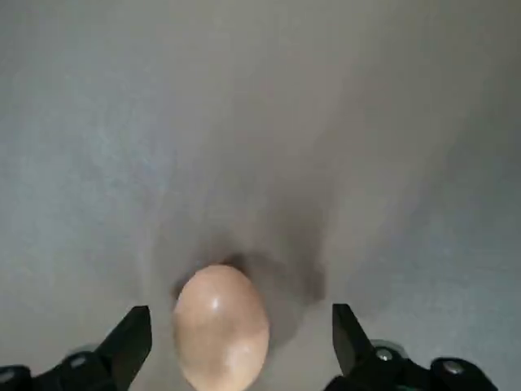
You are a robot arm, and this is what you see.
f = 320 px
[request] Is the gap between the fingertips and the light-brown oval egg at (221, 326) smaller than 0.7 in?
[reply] No
